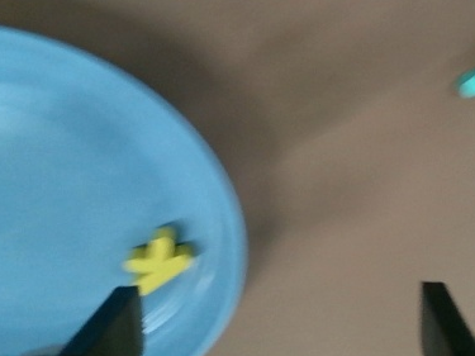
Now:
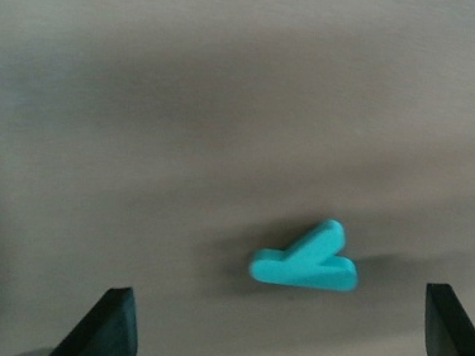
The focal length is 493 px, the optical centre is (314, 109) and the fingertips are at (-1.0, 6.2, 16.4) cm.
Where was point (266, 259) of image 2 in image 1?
[474, 77]
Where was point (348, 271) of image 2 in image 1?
out of view
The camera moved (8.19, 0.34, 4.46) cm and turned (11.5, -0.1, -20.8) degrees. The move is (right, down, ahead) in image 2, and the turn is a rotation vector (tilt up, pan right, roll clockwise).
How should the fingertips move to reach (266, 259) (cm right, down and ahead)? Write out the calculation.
Match in image 1: (474, 77)
Lens distortion: small
Without the rotation = (474, 77) rotated by (-11.5, 0.1, 20.8) degrees = (461, 235)
Disparity in x = 461 - 266 = 195 px
Pixels from centre = 461 - 314 = 147 px
Depth = (focal length * move right - pixels from centre * move ahead) / disparity = (493 * 8.19 - 147 * 4.46) / 195 = (4037.67 - 655.62) / 195 = 3382.05 / 195 = 17.3 cm
Right of the camera = (x - centre x) * depth / focal length = (266 - 314) * 17.3 / 493 = -1.7 cm
Down from the camera = (y - centre y) * depth / focal length = (259 - 109) * 17.3 / 493 = 5.3 cm
From the fingertips = (right, down, depth) - fingertips = (-1.7, 5.3, 17.3) - (-1.0, 6.2, 16.4) = (-0.7, -0.9, 0.9) cm
Is that point where the fingertips would close? maybe
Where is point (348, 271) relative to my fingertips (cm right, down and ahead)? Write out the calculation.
Match in image 1: out of view, so can't triangulate
Depth ≈ 16.6 cm
Right of the camera = (x - centre x) * depth / focal length = (348 - 314) * 16.6 / 493 = 1.1 cm
Down from the camera = (y - centre y) * depth / focal length = (271 - 109) * 16.6 / 493 = 5.5 cm
From the fingertips = (right, down, depth) - fingertips = (1.1, 5.5, 16.6) - (-1.0, 6.2, 16.4) = (2.1, -0.7, 0.2) cm
Is that point where the fingertips would close? maybe
